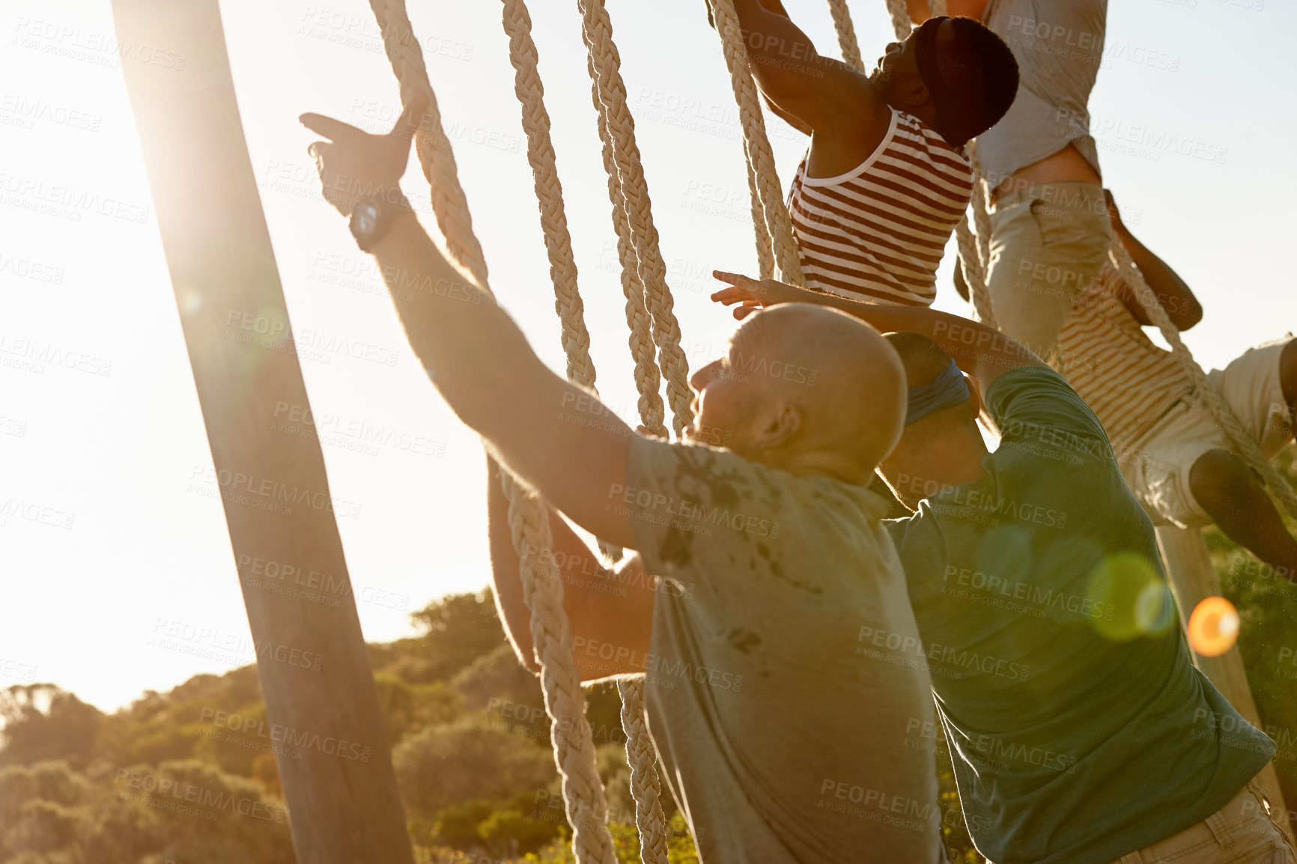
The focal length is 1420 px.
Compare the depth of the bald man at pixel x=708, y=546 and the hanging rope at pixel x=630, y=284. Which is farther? The hanging rope
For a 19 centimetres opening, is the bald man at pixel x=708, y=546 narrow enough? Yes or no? No
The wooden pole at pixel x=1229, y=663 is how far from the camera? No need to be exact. Around 366 centimetres
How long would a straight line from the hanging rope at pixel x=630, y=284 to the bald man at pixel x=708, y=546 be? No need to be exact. Around 87 centimetres
